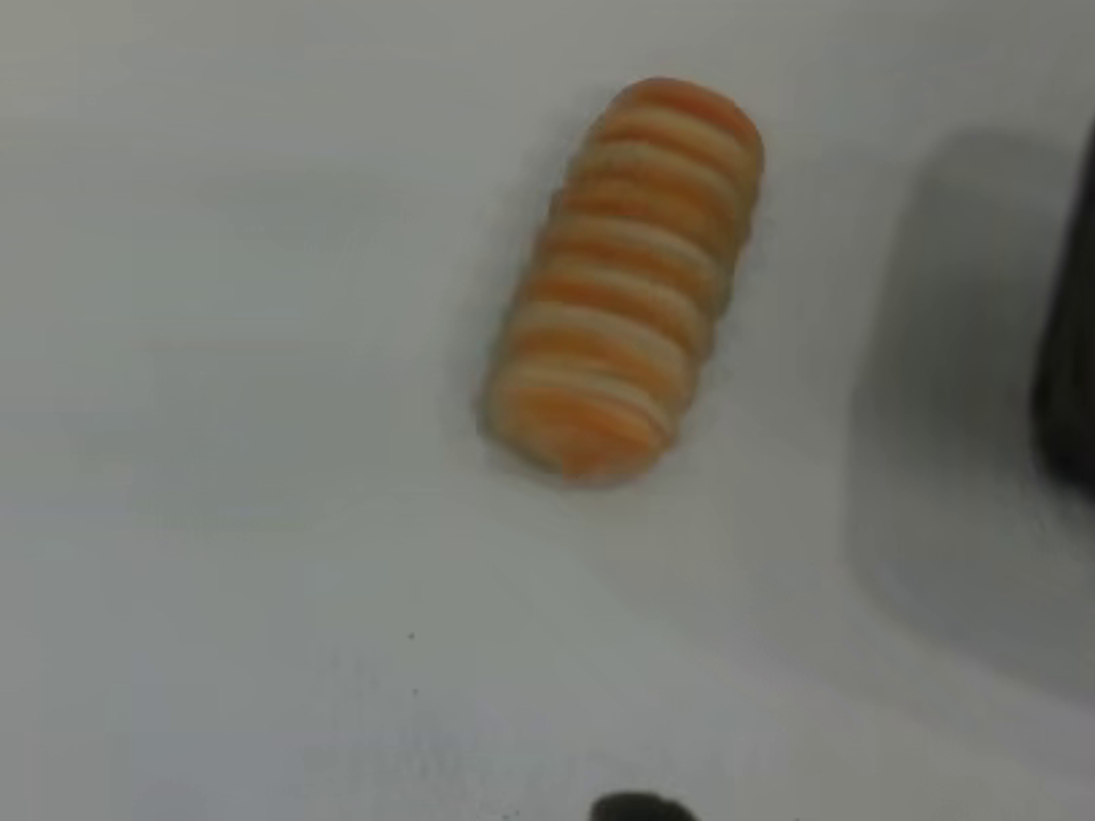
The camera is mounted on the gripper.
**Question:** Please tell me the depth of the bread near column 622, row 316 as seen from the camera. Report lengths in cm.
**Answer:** 50.7

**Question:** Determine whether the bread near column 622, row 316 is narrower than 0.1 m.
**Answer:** Yes

